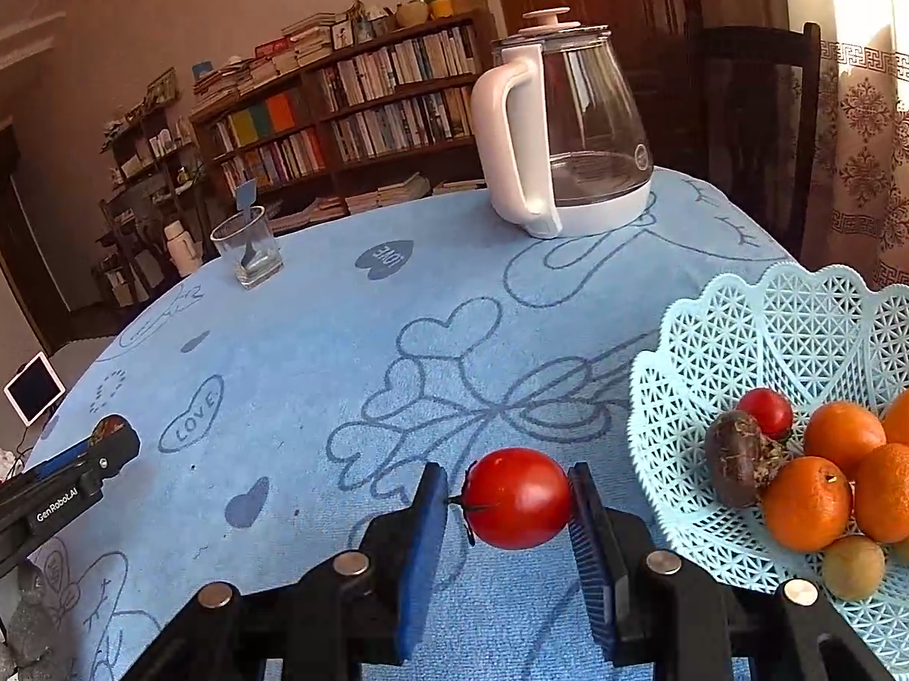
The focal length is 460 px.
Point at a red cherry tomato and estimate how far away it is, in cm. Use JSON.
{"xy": [514, 498], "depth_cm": 10.6}
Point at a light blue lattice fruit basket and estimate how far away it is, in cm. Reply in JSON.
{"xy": [813, 336], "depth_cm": 21.5}
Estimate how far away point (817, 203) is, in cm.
89.7
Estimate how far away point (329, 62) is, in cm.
158.2
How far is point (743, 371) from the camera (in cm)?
21.7
